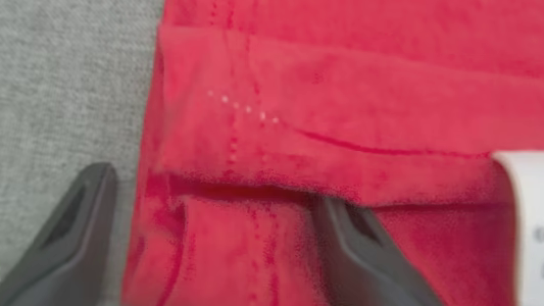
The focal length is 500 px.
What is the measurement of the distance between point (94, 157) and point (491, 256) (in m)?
0.079

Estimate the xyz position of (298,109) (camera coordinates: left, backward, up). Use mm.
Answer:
(-5, -93, 8)

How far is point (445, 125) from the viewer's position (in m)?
0.099

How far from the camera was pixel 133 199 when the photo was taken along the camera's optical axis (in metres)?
0.096

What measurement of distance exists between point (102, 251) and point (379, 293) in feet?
0.148

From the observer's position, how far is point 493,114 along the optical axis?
10.2 cm

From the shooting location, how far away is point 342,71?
3.96 inches

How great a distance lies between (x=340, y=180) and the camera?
9.1 centimetres

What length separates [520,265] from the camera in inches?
3.30

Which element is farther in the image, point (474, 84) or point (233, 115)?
point (474, 84)

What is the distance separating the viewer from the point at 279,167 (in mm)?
90

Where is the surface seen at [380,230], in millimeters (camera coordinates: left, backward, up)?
(-18, -87, -13)

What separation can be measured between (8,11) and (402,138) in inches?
3.58

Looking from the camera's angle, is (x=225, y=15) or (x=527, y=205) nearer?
(x=527, y=205)

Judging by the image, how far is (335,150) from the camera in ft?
0.300

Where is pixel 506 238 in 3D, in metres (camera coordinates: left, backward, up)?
(-0.045, -0.100, -0.016)

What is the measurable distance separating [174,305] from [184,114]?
0.107 ft

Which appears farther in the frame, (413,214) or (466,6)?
(466,6)

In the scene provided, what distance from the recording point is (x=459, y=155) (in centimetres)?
9.5

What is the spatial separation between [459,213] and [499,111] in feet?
0.073
